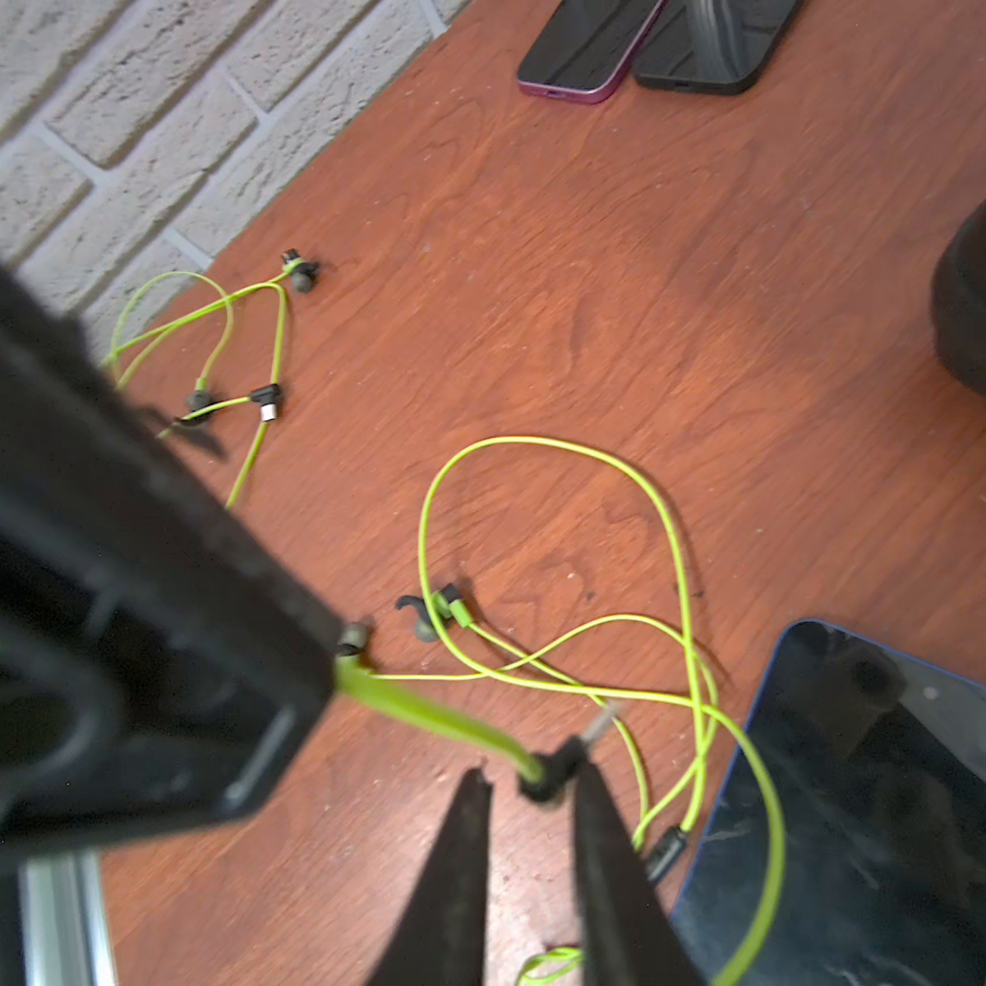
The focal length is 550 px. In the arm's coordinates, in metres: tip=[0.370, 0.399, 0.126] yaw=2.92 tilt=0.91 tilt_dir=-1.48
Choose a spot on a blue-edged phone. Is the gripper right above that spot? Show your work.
Blue-edged phone: pixel (909, 762)
Going straight down, the gripper lands at: (538, 800)
Gap right in the image: about 0.073 m
Gap up in the image: about 0.003 m
Image right, in the arm's axes = (cos(yaw), sin(yaw)) = (cos(2.92), sin(2.92)) = (-0.976, 0.220)
Image up, in the arm's axes = (-sin(yaw), cos(yaw)) = (-0.220, -0.976)
Move = gap right * image right + gap up * image up = 0.073 * (-0.976, 0.220) + 0.003 * (-0.220, -0.976) = (-0.072, 0.013) m
Target = tip + move = (0.370, 0.399) + (-0.072, 0.013) = (0.298, 0.412) m
Distance to move = sqrt((-0.072)^2 + 0.013^2) = 0.073 m
Lined up (within 0.02 m)? 0.073 >= 0.02, so no
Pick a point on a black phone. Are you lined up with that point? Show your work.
Black phone: pixel (707, 49)
Going straight down, the gripper lands at: (538, 800)
Gap right in the image: about 0.050 m
Gap up in the image: about 0.300 m
Image right, in the arm's axes = (cos(yaw), sin(yaw)) = (cos(2.92), sin(2.92)) = (-0.976, 0.220)
Image up, in the arm's axes = (-sin(yaw), cos(yaw)) = (-0.220, -0.976)
Move = gap right * image right + gap up * image up = 0.050 * (-0.976, 0.220) + 0.300 * (-0.220, -0.976) = (-0.115, -0.282) m
Target = tip + move = (0.370, 0.399) + (-0.115, -0.282) = (0.255, 0.117) m
Distance to move = sqrt((-0.115)^2 + (-0.282)^2) = 0.305 m
Lined up (within 0.02 m)? 0.305 >= 0.02, so no
